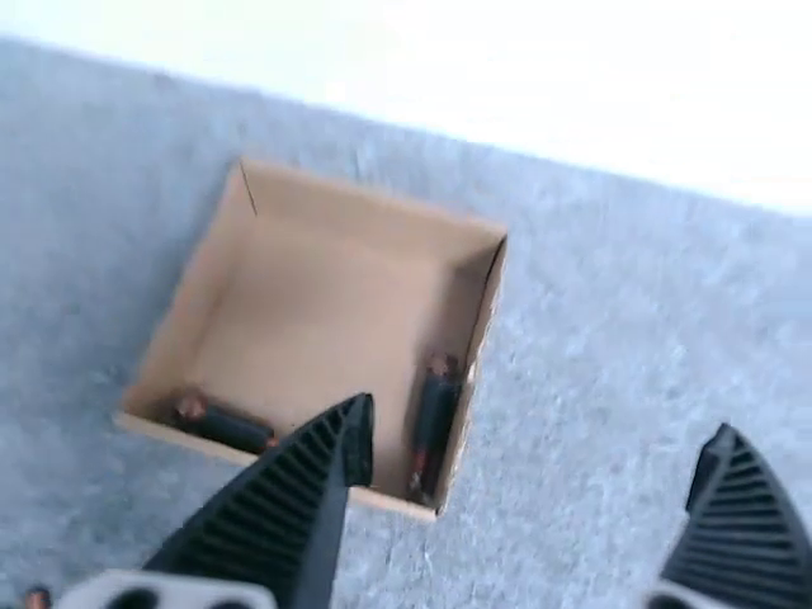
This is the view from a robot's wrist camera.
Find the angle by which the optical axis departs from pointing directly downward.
23 deg.

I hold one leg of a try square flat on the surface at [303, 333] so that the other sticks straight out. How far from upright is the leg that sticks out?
1 deg.

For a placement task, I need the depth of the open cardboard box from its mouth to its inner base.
51mm.

